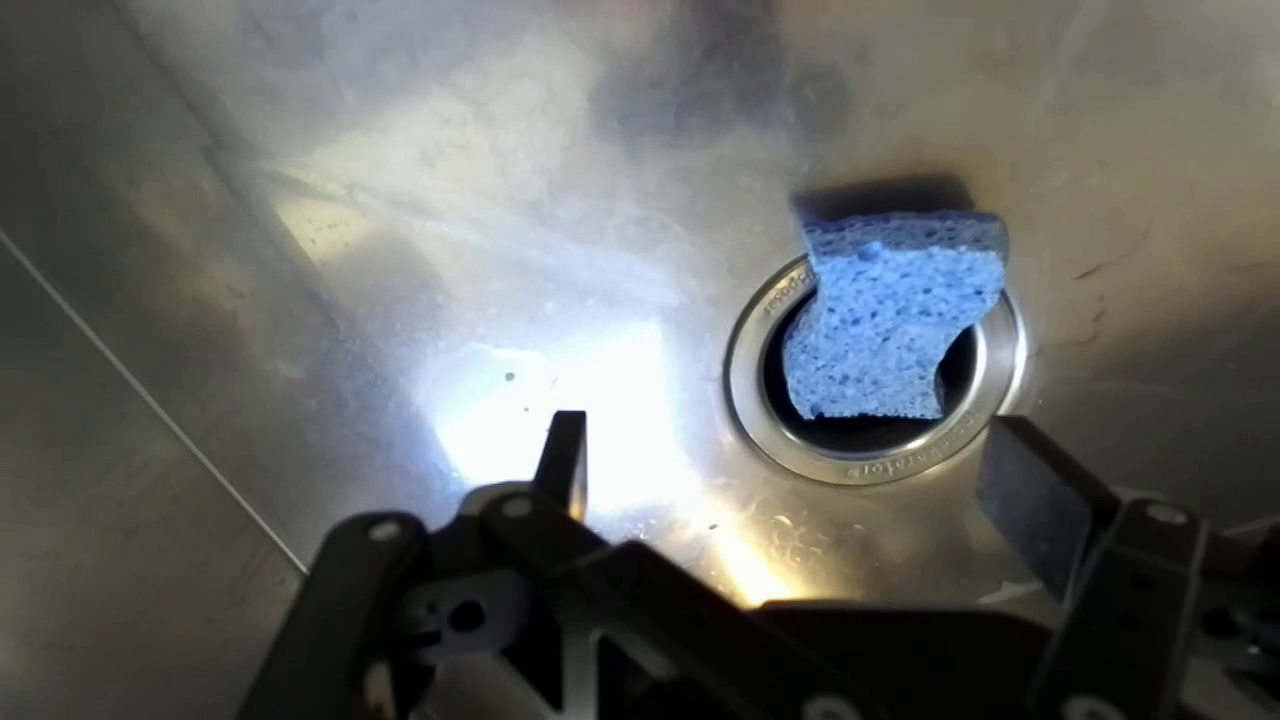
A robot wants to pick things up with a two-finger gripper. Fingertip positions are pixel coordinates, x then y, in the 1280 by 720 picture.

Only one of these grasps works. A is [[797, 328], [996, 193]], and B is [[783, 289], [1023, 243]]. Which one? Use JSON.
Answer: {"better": "B", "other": "slips"}

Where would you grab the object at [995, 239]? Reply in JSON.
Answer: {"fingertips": [[776, 270], [1013, 269]]}

